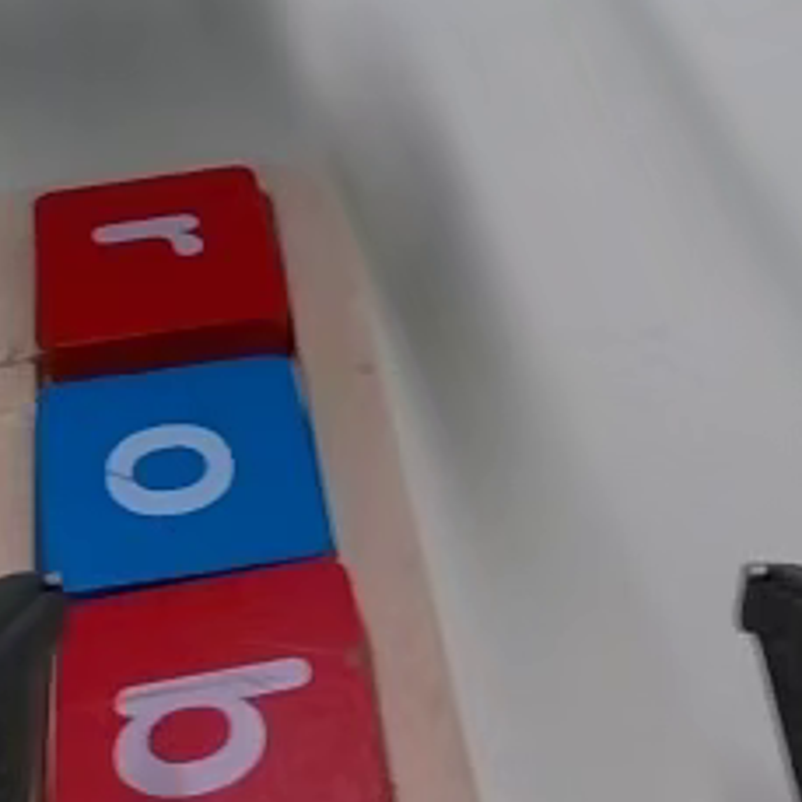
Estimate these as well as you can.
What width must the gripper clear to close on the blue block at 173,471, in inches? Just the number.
1.2
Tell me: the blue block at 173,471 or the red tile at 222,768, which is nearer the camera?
red tile
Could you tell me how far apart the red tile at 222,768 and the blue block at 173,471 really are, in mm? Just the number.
38
